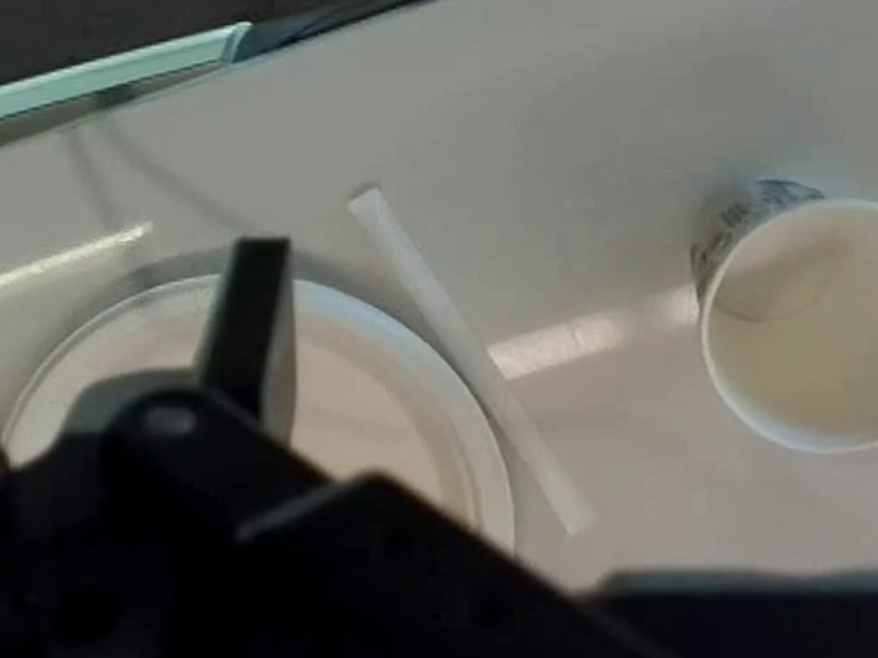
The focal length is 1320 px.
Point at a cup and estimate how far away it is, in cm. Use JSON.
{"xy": [833, 327], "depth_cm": 50.8}
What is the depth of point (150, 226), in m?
0.564
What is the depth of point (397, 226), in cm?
55.8
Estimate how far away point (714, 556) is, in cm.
57.4
